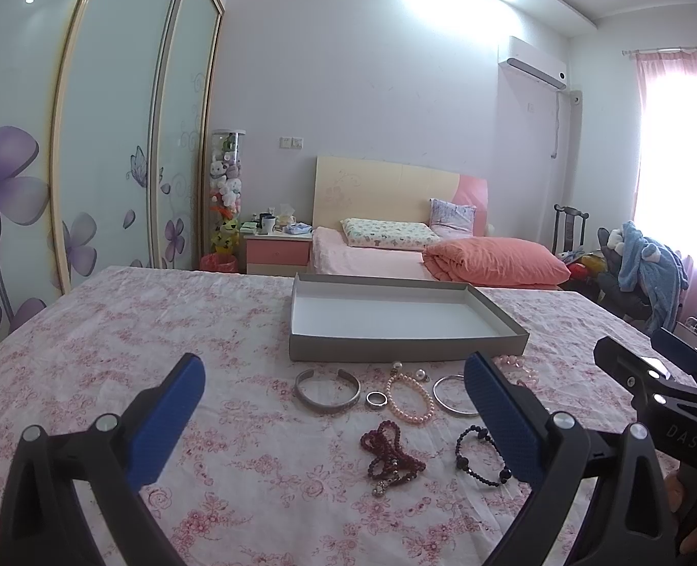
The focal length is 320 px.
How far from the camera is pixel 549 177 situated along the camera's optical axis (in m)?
2.64

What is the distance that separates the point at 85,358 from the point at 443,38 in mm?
3055

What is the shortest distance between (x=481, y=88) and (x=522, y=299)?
2.52 meters

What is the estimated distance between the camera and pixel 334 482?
20.6 cm

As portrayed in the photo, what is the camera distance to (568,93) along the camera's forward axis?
2325mm

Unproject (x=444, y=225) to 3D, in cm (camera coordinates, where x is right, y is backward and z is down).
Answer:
(76.5, -238.7, -44.8)

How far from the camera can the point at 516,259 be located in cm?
138.5

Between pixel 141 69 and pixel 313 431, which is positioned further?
pixel 141 69

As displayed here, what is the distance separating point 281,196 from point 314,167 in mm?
345

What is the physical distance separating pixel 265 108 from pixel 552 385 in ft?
7.99

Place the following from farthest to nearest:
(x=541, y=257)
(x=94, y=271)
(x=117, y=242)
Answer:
(x=541, y=257) → (x=117, y=242) → (x=94, y=271)

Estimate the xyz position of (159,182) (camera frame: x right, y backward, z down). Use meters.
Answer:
(-1.018, -1.410, -0.536)

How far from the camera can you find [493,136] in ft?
7.90

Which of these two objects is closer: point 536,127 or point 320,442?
point 320,442

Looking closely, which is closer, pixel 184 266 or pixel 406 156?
pixel 184 266

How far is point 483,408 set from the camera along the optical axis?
93 mm

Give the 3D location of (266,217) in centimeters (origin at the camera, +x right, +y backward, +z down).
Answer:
(-59.3, -218.3, -47.5)

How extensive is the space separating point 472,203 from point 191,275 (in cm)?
246.2

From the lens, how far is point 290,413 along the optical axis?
27.3 cm

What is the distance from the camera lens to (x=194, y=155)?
1.92m

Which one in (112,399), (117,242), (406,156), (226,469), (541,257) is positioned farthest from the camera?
(406,156)

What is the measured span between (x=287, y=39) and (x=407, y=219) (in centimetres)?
177.8

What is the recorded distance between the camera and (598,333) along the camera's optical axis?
480 millimetres
